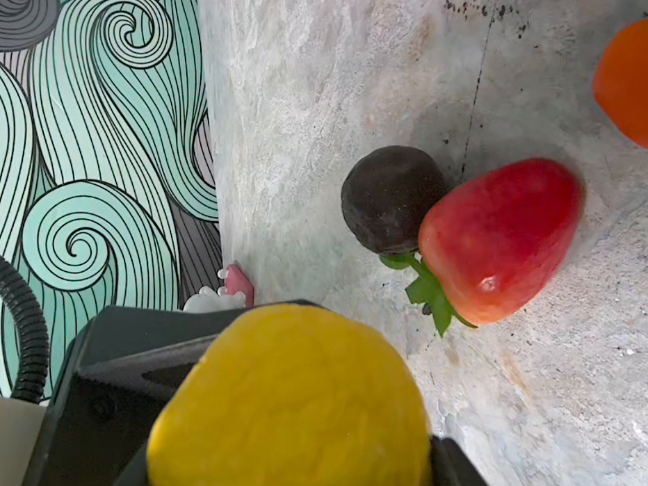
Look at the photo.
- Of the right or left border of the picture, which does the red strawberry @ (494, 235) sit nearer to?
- right
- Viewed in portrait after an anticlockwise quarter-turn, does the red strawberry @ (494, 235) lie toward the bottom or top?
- top
